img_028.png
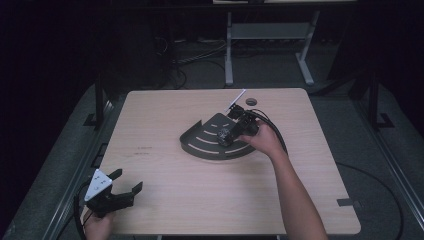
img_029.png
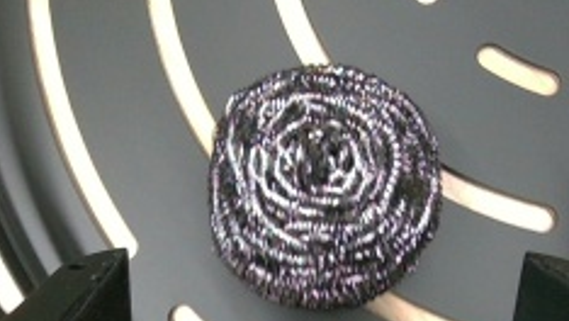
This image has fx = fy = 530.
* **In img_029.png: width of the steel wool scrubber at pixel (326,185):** 5.4 cm
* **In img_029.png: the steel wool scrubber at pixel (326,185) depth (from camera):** 11.9 cm
